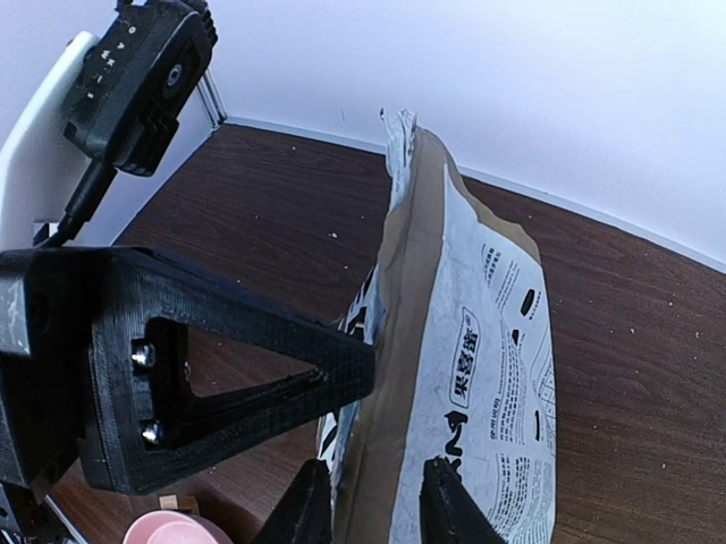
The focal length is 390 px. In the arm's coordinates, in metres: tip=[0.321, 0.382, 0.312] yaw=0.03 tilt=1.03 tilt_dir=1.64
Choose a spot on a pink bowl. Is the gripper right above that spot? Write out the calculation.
Pink bowl: at (162, 526)
Where the gripper would land: (378, 478)
Offset right in the image ≈ -0.247 m
Offset up in the image ≈ -0.052 m
Image right, in the arm's axes = (cos(yaw), sin(yaw)) = (cos(0.03), sin(0.03)) = (1.000, 0.030)
Image up, in the arm's axes = (-sin(yaw), cos(yaw)) = (-0.030, 1.000)
Move = offset right × image right + offset up × image up = -0.247 × (1.000, 0.030) + (-0.052) × (-0.030, 1.000) = (-0.245, -0.059) m
Goal = tip + move = (0.321, 0.382) + (-0.245, -0.059) = (0.076, 0.323) m
Length of the move = √((-0.245)² + (-0.059)²) = 0.252 m
Lined up (within 0.02 m)? 0.252 ≥ 0.02, so no
